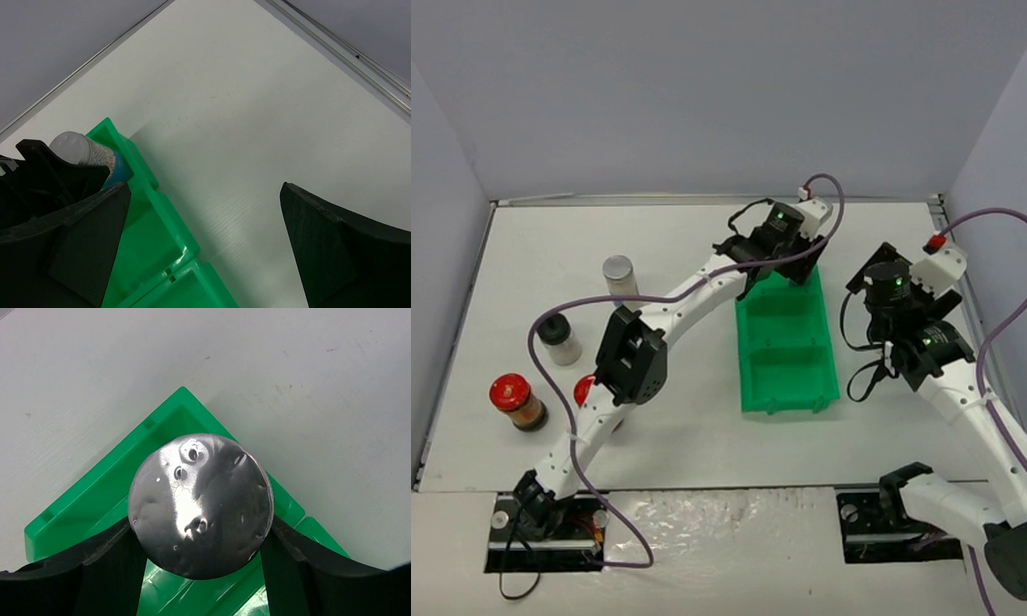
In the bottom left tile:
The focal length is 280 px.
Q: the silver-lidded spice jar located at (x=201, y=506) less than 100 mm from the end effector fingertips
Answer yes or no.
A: yes
